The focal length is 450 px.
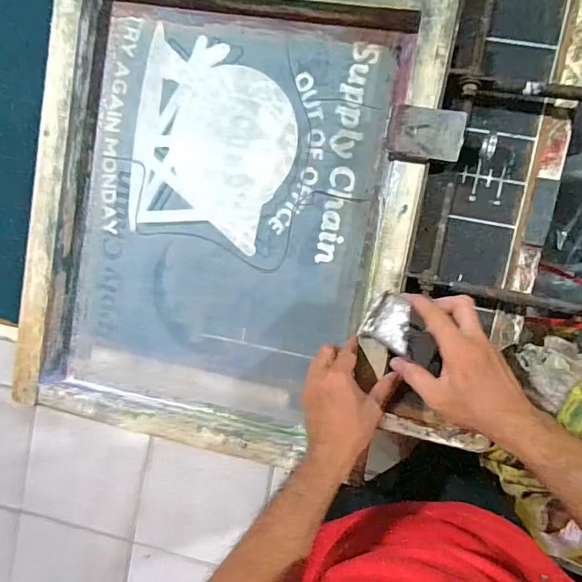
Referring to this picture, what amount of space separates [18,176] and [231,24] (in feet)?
1.369

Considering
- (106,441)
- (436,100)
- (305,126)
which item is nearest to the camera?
(436,100)

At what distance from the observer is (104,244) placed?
0.607 metres

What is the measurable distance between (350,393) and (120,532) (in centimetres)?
158.5

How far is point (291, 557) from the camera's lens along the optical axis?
367mm

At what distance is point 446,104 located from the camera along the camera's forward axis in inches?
20.31

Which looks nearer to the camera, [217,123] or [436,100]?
[436,100]

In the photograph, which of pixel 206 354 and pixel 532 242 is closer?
pixel 532 242

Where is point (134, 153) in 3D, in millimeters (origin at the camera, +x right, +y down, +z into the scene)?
(-200, -174, 601)

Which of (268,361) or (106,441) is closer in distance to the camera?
(268,361)

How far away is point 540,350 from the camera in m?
0.499

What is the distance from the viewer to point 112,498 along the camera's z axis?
160.5 centimetres

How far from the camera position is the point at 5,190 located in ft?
2.379

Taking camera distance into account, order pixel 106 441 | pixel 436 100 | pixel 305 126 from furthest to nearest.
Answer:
pixel 106 441 → pixel 305 126 → pixel 436 100

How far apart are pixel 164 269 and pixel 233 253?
9.6cm

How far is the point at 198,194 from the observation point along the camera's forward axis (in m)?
0.587

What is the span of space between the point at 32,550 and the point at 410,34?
189.6 cm

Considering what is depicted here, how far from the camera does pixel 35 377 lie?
1.970 ft

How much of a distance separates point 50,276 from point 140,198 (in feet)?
0.505

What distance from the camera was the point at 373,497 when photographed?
611 mm

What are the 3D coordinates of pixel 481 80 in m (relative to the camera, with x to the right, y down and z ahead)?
(0.204, -0.222, 0.486)

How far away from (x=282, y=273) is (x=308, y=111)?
0.197 metres

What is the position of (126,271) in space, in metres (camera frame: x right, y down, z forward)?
(-0.216, -0.023, 0.604)
